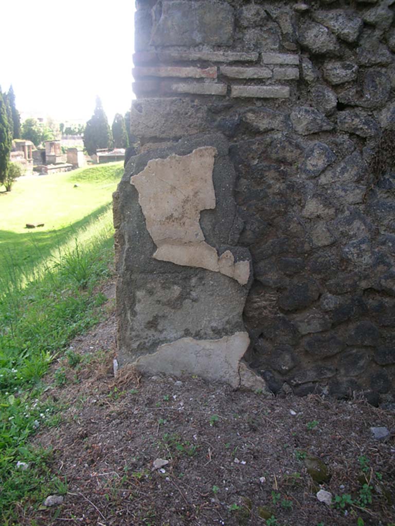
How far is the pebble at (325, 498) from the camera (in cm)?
170.8
